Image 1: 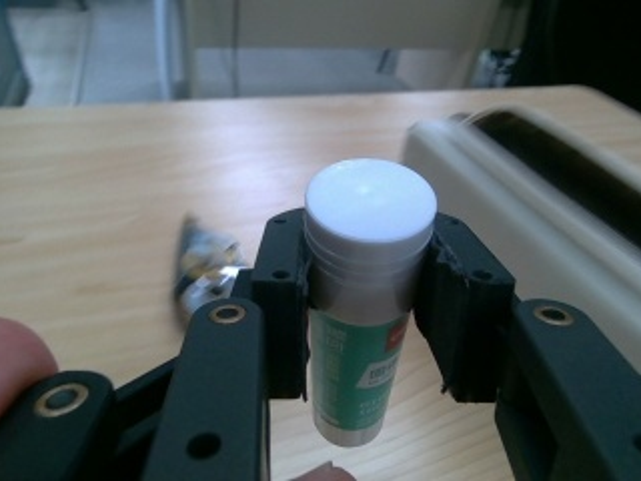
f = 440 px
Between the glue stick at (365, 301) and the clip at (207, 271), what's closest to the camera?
the glue stick

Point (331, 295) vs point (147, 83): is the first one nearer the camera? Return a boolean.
true

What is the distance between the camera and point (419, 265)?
3 inches

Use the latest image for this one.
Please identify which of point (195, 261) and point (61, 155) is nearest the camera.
point (195, 261)

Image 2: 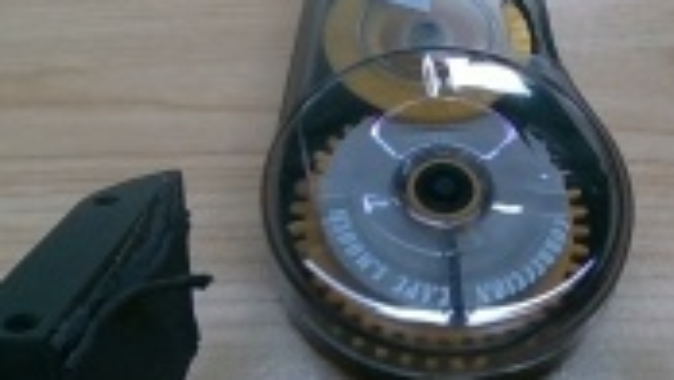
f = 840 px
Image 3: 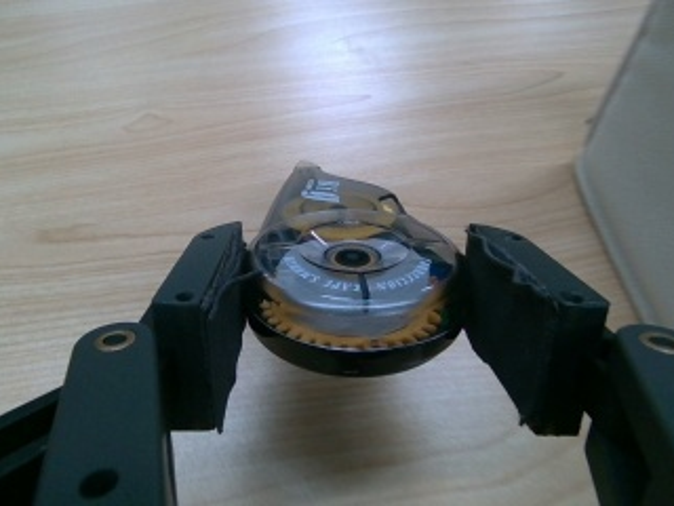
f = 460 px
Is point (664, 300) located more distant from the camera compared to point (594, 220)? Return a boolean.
false

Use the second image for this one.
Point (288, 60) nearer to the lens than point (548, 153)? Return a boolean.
false

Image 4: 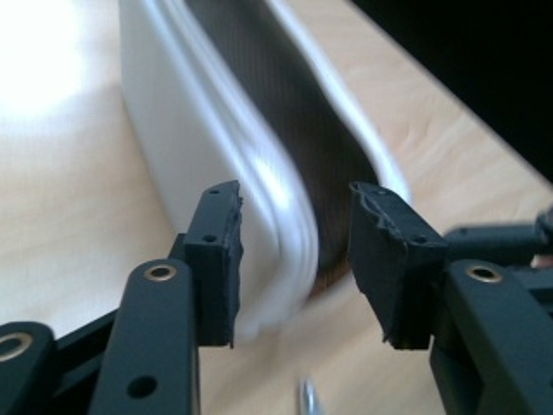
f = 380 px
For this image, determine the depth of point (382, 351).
9 inches

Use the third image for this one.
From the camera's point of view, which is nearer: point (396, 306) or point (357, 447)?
point (396, 306)

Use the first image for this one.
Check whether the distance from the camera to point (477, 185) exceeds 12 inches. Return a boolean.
false

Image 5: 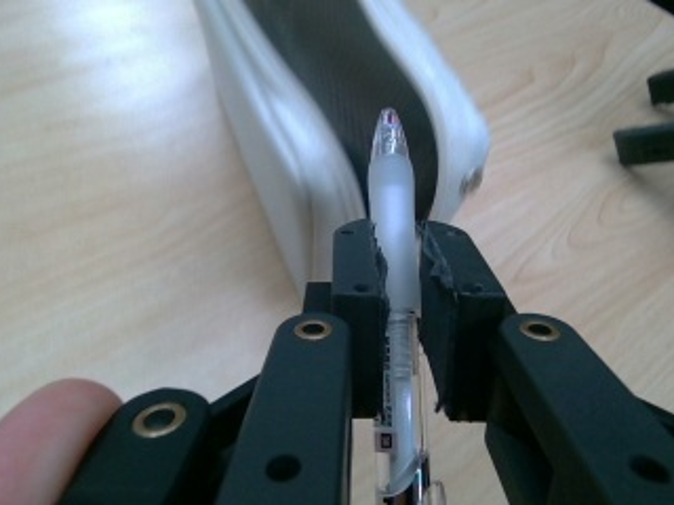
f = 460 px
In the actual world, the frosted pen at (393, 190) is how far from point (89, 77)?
11 inches

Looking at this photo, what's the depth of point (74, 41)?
12 inches

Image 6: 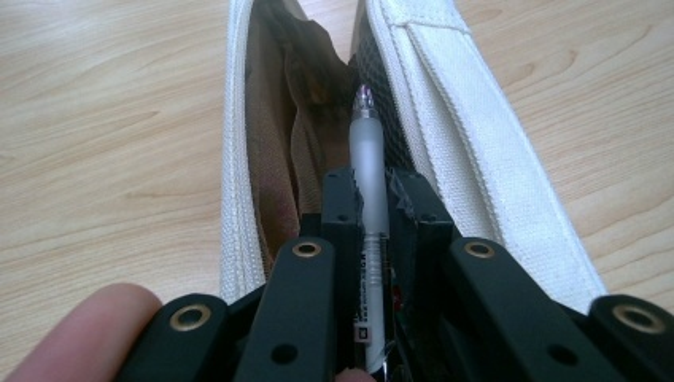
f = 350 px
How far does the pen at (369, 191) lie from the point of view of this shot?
4 inches

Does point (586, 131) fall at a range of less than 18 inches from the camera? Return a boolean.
true

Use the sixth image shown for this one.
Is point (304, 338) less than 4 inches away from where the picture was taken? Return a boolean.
true

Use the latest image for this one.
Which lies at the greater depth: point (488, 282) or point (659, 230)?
point (659, 230)

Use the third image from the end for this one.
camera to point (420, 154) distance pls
15 inches

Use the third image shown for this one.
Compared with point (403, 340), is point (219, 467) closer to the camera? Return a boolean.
false

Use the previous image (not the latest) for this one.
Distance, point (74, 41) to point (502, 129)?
12 inches

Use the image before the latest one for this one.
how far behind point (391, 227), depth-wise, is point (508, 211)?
7 inches

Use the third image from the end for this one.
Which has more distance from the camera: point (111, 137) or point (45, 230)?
point (111, 137)

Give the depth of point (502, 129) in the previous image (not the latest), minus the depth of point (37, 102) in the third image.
4 inches

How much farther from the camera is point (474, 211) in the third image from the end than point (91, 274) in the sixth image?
7 inches

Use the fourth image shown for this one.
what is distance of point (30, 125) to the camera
9 inches

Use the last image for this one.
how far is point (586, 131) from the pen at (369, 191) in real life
7 inches

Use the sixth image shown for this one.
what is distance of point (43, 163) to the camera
8 inches

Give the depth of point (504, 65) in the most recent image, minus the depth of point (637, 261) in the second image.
5 inches

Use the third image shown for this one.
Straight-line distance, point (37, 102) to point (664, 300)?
10 inches

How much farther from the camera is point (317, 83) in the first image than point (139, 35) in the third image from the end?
68 inches

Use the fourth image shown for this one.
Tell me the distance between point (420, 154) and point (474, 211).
3 inches

